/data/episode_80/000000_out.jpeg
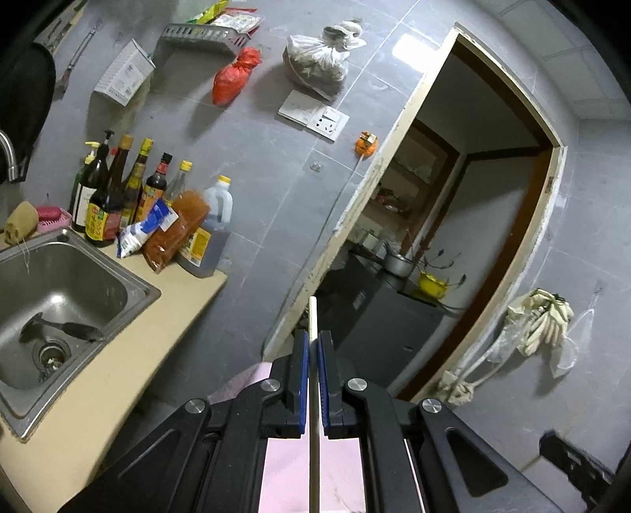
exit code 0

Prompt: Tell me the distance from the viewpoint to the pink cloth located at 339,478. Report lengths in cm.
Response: The pink cloth located at 339,478 sits 26.7 cm from the camera.

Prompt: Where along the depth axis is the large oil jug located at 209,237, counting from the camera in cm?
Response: The estimated depth of the large oil jug located at 209,237 from the camera is 53.7 cm.

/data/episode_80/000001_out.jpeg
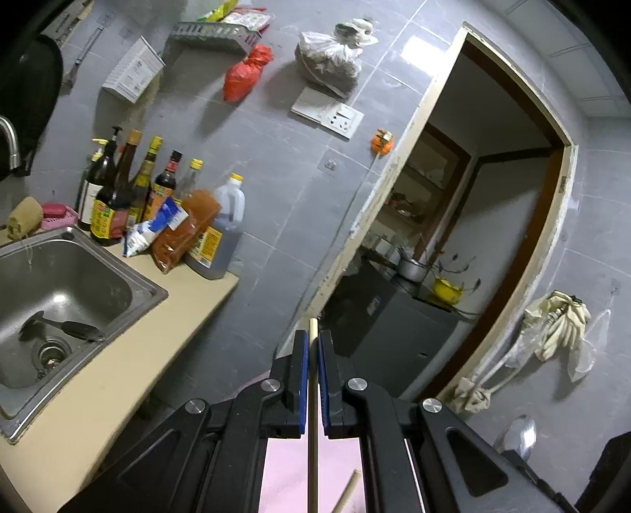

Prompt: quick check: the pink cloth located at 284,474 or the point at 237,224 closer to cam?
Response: Of the pink cloth located at 284,474 and the point at 237,224, nearest the camera position is the pink cloth located at 284,474.

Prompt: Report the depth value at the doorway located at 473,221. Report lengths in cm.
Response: The doorway located at 473,221 has a depth from the camera of 140.4 cm.

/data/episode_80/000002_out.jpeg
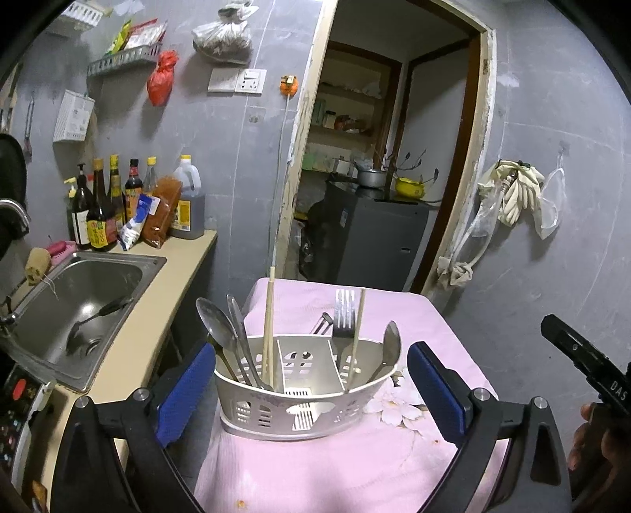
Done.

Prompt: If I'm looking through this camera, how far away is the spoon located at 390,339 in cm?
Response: In this image, the depth of the spoon located at 390,339 is roughly 23.6 cm.

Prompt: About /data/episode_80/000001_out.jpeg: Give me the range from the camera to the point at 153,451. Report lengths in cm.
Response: The range from the camera to the point at 153,451 is 4.4 cm.

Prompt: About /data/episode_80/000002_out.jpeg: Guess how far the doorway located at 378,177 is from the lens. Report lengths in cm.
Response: Looking through the camera, the doorway located at 378,177 is about 141.5 cm away.

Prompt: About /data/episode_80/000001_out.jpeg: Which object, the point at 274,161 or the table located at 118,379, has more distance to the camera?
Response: Seen from the camera, of the point at 274,161 and the table located at 118,379 the further one is the point at 274,161.

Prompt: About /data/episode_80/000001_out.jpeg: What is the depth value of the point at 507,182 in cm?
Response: The distance between the lens and the point at 507,182 is 112.8 cm.

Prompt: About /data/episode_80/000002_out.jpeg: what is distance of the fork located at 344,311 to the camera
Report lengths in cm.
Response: The camera sees the fork located at 344,311 at a depth of 26.3 cm.

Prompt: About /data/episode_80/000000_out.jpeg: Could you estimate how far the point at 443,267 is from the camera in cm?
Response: Measured from the camera, the point at 443,267 is 145.7 cm away.

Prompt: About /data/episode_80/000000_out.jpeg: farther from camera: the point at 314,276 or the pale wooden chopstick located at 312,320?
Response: When the point at 314,276 and the pale wooden chopstick located at 312,320 are compared by camera distance, the farther is the point at 314,276.

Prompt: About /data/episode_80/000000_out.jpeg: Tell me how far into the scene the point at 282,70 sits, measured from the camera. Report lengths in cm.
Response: From the lens, the point at 282,70 is about 48.7 cm away.

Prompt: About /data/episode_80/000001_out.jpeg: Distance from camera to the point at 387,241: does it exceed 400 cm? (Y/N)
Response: N.

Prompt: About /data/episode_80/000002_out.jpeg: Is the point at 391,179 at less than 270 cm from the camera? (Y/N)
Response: Y.

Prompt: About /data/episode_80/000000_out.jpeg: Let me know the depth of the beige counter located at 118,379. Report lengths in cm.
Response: The camera is separated from the beige counter located at 118,379 by 22.8 cm.

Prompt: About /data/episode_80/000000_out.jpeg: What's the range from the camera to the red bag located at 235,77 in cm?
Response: From the lens, the red bag located at 235,77 is about 42.9 cm away.

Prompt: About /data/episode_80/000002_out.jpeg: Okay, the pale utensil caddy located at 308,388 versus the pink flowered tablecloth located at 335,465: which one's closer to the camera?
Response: Out of the pale utensil caddy located at 308,388 and the pink flowered tablecloth located at 335,465, closest to the camera is the pink flowered tablecloth.

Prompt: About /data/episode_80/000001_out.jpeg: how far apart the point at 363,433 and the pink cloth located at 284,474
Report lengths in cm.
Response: Measured point to point, the point at 363,433 and the pink cloth located at 284,474 are 25.5 cm apart.

